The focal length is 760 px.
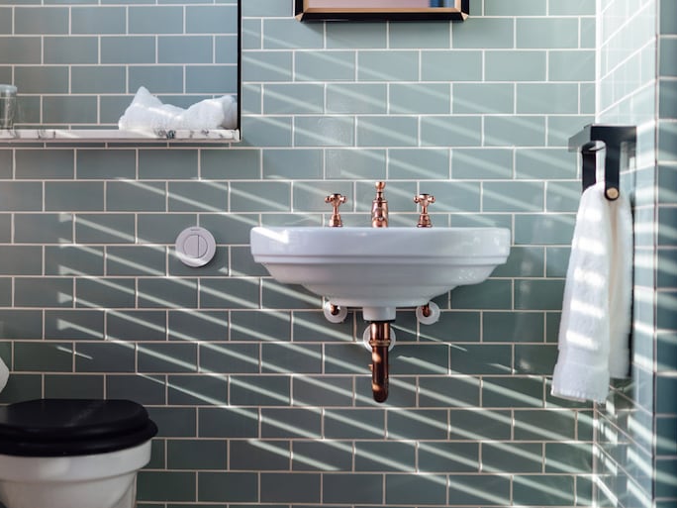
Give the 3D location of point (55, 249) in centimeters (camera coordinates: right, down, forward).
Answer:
(-83, -1, 223)

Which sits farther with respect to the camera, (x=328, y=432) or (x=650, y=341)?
(x=328, y=432)

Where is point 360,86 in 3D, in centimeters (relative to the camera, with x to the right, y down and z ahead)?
(6, -48, 220)

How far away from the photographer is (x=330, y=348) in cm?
222

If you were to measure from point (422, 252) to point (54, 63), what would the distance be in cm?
129

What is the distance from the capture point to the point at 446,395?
7.27 feet

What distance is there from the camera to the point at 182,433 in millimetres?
2225

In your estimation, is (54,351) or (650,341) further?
(54,351)

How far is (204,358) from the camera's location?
223 cm

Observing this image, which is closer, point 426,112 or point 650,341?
point 650,341

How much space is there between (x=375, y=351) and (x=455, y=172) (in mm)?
569

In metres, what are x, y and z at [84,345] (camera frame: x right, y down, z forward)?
(-0.75, 0.27, 2.23)

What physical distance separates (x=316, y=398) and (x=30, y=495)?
80 cm

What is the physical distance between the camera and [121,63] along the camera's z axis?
7.53 ft

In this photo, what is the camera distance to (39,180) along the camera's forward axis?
223 cm

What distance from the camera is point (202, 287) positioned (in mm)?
2224

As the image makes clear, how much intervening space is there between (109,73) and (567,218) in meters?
1.42

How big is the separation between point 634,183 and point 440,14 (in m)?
0.74

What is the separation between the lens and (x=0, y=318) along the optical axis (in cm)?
224

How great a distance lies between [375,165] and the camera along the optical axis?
2.21 meters

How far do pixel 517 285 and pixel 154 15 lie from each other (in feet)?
4.41
